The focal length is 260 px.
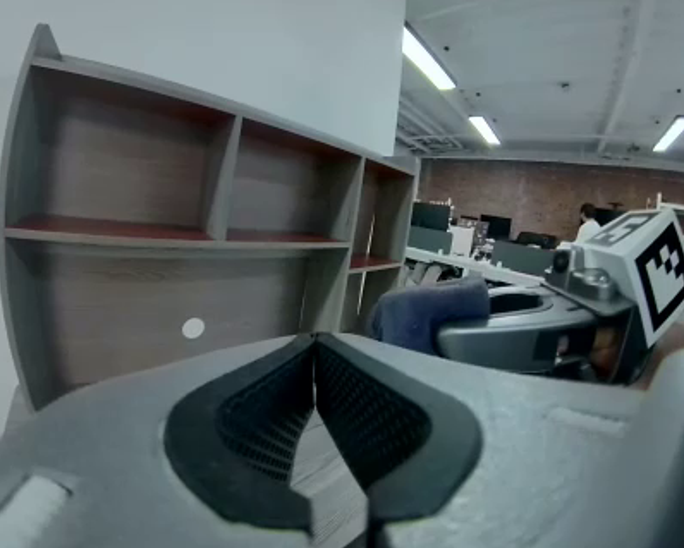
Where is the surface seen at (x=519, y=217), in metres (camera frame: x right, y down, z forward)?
(3.677, -0.991, 4.753)

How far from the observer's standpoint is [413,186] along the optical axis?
750 millimetres

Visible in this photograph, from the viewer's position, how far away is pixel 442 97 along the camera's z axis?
3031mm

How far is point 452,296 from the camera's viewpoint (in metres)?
0.174

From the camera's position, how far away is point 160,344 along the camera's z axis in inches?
19.28

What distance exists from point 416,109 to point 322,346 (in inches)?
175.71

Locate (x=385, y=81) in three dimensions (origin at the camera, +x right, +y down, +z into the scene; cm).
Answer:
(16.8, -66.0, 73.9)

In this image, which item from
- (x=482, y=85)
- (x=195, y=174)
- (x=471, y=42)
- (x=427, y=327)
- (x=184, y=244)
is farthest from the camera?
(x=482, y=85)

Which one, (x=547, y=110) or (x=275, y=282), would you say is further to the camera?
(x=547, y=110)

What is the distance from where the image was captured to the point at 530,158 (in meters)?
4.267

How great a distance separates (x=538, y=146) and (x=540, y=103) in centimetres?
175.3

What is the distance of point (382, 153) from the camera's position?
825mm

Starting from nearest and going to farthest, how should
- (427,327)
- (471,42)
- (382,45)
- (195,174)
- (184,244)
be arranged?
(427,327)
(184,244)
(195,174)
(382,45)
(471,42)

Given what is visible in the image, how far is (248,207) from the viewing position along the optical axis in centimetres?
53.8

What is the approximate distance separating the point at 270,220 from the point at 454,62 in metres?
3.167

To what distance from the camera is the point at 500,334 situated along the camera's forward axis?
0.151m

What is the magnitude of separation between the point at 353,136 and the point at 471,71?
2997mm

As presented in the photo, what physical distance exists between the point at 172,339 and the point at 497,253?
2.726 metres

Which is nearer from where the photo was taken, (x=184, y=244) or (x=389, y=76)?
(x=184, y=244)

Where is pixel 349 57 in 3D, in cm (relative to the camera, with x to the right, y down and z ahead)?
(3.5, -63.3, 59.6)

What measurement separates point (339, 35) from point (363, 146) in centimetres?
35.4

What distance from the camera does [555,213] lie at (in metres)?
4.344

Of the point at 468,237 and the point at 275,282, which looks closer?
the point at 275,282
